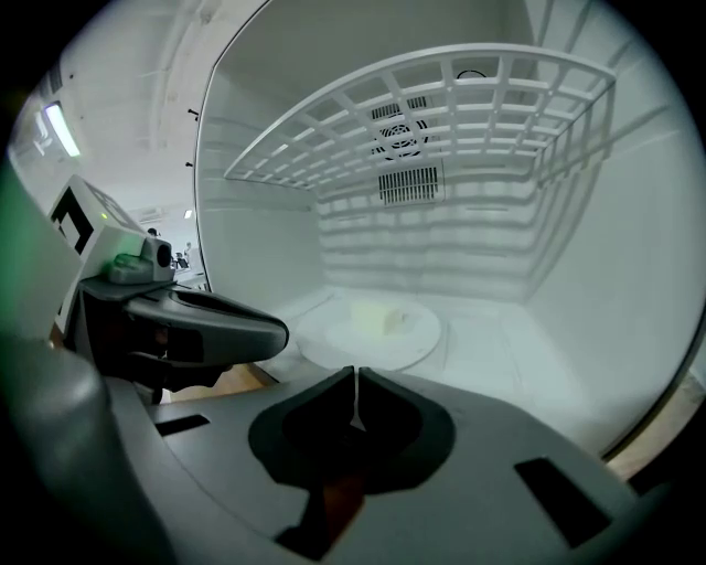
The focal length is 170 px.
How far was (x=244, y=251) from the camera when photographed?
0.703 feet

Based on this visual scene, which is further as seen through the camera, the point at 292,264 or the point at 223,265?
the point at 292,264

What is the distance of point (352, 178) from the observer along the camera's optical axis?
0.259m

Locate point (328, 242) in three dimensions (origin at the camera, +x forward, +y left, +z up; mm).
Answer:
(321, 52, 85)

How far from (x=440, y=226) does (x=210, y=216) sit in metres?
0.311

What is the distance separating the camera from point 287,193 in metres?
0.254

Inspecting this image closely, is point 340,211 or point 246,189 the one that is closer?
point 246,189

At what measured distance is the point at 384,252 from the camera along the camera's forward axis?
270 mm

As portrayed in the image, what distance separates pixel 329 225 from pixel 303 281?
0.119m

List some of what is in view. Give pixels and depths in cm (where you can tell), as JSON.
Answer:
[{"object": "white wire shelf", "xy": [441, 105]}, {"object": "vent grille", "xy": [410, 184], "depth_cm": 21.8}]

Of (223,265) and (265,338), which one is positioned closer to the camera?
(265,338)

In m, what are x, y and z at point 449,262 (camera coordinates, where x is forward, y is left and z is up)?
(0.223, -0.138, 0.034)

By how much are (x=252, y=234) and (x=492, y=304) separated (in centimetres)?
36.4

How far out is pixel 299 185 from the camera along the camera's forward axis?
26.4cm

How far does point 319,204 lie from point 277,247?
12.3 cm

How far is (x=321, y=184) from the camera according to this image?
287 mm

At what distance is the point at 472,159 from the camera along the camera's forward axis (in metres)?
0.164

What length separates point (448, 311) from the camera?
20.9 centimetres
